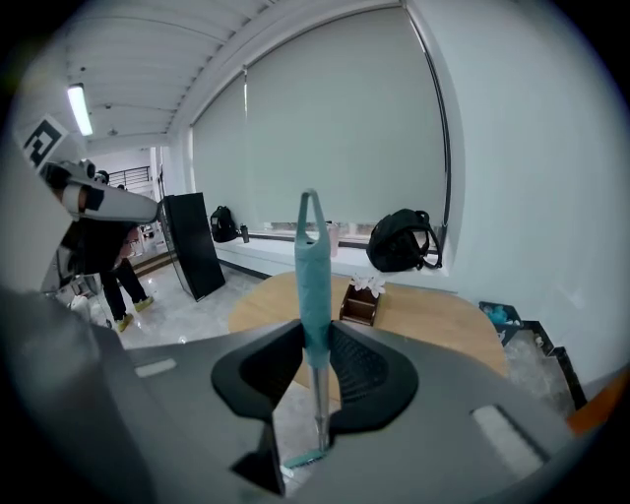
I'd like the distance from the camera to the teal handle located at column 312, row 277. Roughly is fine.

9 centimetres

I'd like the distance from the camera to pixel column 215, row 209. Roughly is fine.

206 centimetres

From the camera, how far is the black panel located at column 192, row 241? Roughly is fine.

123 centimetres

Say how far the black panel located at column 192, row 241 is from the teal handle located at column 312, row 277. Roughly is fine.

169 centimetres

